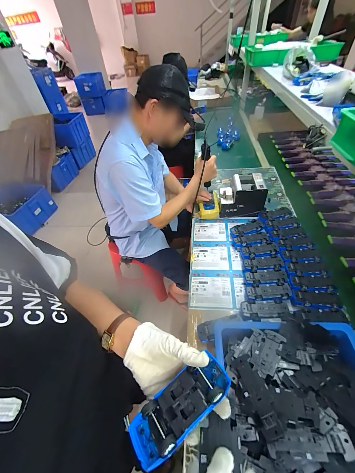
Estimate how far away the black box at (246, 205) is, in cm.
84.2
